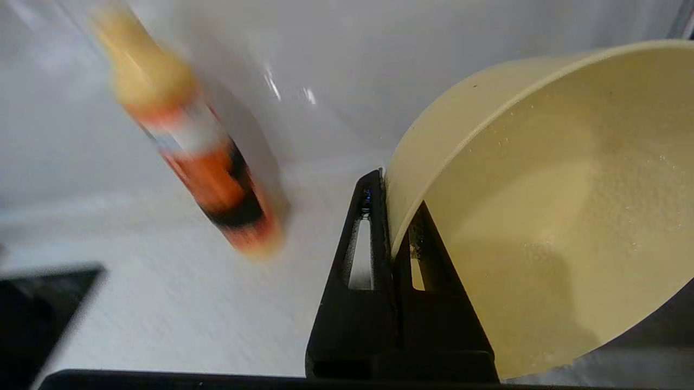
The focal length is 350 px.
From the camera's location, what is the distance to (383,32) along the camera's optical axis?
0.348 metres

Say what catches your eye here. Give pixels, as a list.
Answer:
- orange bottle (190, 146)

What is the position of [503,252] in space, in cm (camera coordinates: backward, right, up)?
(-18.4, 8.2, -2.7)

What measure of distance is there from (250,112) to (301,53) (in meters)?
0.087

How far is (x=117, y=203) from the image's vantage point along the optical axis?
0.460 m

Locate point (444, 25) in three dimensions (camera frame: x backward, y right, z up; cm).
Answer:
(-34.0, 9.4, 17.0)

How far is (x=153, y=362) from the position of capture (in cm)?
31.9

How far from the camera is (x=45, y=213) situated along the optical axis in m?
0.480

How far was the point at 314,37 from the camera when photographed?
34.7 cm

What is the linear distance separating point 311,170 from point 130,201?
244 millimetres

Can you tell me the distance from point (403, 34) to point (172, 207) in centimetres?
35.0

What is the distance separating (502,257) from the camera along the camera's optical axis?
0.183 meters

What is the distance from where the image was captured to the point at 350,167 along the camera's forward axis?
0.442 metres

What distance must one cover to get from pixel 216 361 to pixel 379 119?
0.293 metres

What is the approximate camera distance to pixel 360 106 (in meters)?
0.395
